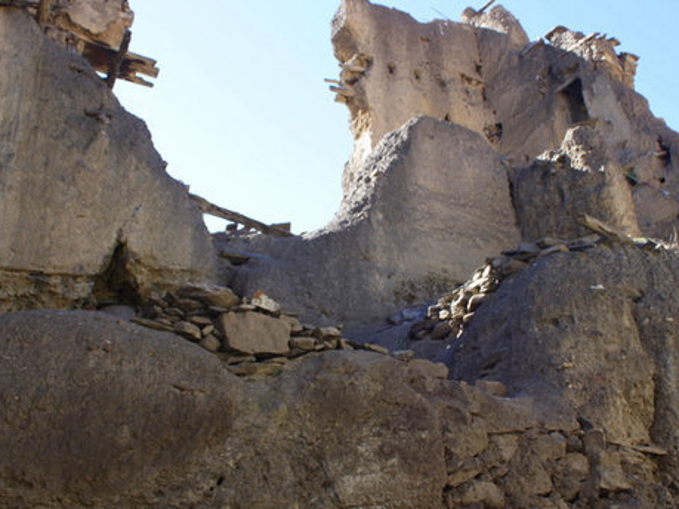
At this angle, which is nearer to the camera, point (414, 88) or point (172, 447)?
point (172, 447)

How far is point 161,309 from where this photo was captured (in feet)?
15.9

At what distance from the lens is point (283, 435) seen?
170 inches

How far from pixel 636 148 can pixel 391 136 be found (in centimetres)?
757

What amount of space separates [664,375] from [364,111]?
37.9ft

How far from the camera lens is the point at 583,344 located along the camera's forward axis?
19.1ft

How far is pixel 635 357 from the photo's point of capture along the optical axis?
5.88 m

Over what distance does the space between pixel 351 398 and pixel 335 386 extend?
111 mm

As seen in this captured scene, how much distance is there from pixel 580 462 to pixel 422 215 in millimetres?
4710

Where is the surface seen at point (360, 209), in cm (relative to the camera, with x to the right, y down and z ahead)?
(23, -51, 928)

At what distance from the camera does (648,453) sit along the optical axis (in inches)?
216

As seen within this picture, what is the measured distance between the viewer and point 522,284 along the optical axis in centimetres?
636

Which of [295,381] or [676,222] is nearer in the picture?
[295,381]

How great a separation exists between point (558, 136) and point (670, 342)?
35.8 feet

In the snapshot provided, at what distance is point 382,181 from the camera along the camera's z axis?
9.45m

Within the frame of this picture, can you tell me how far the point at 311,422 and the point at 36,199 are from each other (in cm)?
334

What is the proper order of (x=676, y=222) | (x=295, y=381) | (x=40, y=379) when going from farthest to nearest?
(x=676, y=222), (x=295, y=381), (x=40, y=379)

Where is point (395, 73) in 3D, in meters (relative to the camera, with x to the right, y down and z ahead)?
(1.17, -3.75, 17.11)

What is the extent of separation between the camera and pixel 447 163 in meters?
9.93

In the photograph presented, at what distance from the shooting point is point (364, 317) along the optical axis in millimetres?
8397

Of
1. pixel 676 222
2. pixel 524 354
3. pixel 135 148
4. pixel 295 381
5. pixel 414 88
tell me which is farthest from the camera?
pixel 414 88

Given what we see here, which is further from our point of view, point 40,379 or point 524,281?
point 524,281

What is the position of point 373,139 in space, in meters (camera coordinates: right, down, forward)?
(0.66, -2.21, 15.95)
